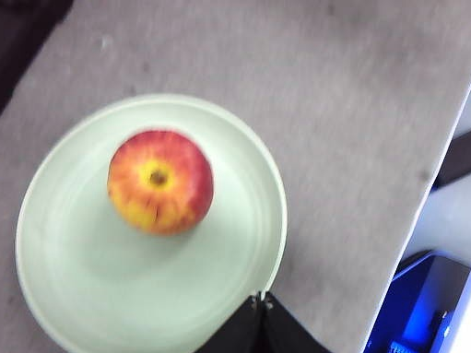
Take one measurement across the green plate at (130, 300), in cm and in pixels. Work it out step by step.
True size ≈ 20.5 cm
Edges: (37, 320), (256, 136)
Apparent size = √((256 - 37)² + (320 - 136)²) = 286 px
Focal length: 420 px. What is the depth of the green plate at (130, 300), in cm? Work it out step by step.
Depth = focal length × true size / apparent size = 420 × 20.5 / 286 = 30.1 cm
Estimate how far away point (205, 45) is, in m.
0.368
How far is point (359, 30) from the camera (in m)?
0.356
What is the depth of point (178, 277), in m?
0.317
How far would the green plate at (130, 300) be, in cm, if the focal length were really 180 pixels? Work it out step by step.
Depth = focal length × true size / apparent size = 180 × 20.5 / 286 = 12.9 cm
